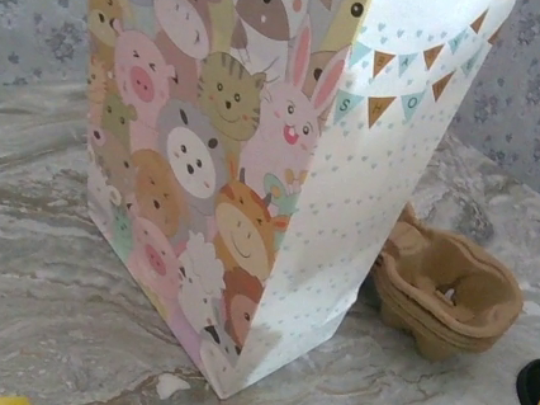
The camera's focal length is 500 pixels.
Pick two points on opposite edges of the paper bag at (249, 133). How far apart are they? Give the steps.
Actual size ≈ 23.1 cm
Edges: (92, 48), (397, 213)
Size in pixels = √((397 - 92)² + (213 - 48)²) = 347 px
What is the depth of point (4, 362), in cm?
31.8
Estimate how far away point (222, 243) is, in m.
0.290
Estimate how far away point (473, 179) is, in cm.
66.8
